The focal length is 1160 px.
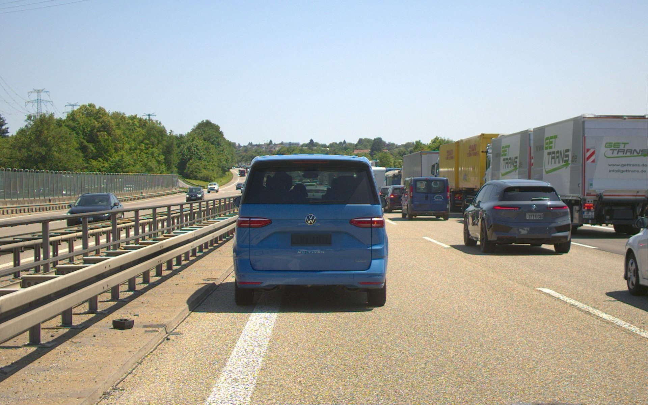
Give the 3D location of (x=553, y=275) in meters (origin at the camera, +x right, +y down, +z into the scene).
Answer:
(4.05, 1.33, 20.21)

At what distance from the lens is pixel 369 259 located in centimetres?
1344

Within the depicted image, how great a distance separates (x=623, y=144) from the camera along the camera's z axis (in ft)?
112

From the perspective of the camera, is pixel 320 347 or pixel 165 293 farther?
pixel 165 293

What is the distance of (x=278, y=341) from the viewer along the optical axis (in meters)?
11.2

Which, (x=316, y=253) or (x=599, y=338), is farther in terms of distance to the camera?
(x=316, y=253)

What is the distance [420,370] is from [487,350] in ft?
4.54

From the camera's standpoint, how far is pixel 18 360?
9.24 m

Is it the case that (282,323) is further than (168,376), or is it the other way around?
(282,323)

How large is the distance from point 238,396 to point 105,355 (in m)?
1.88

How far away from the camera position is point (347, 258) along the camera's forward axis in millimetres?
13403

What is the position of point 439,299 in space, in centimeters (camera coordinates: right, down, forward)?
(159, 135, 1559)

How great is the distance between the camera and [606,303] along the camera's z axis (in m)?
15.2

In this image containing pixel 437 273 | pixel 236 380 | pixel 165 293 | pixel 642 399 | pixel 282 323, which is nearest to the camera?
pixel 642 399

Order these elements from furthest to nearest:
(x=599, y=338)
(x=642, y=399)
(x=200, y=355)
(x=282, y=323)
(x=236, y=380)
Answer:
(x=282, y=323)
(x=599, y=338)
(x=200, y=355)
(x=236, y=380)
(x=642, y=399)

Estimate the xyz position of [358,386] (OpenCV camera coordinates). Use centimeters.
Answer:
(27, 139, 864)

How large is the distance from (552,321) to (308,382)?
4.93m

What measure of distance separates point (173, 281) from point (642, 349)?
8.19 meters

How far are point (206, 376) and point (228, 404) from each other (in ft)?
3.87

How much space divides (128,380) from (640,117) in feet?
92.2

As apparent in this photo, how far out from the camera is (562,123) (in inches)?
1512

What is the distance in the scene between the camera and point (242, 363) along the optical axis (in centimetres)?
981

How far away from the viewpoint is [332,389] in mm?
8636
